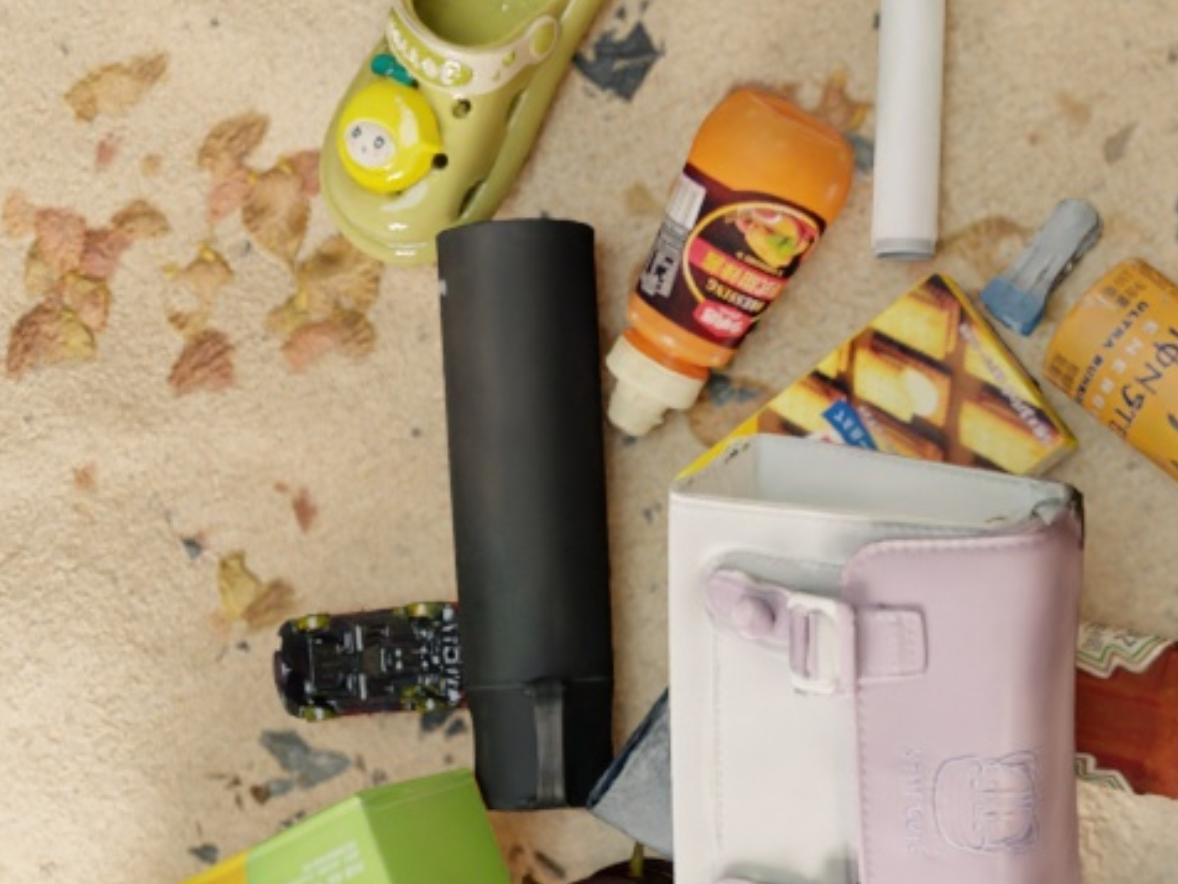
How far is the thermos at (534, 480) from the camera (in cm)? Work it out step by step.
Opposite edges: (512, 218), (541, 812)
Actual size across the line of sight ≈ 24.7 cm
Apparent size = √((541 - 512)² + (812 - 218)²) = 595 px
Focal length ≈ 2270 px
Depth = focal length · actual size / apparent size = 2270 · 24.7 / 595 = 94.2 cm
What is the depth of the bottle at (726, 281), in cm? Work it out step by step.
Opposite edges: (827, 123), (610, 422)
Actual size across the line of sight ≈ 15.1 cm
Apparent size = √((827 - 610)² + (422 - 123)²) = 369 px
Depth = focal length · actual size / apparent size = 2270 · 15.1 / 369 = 92.9 cm
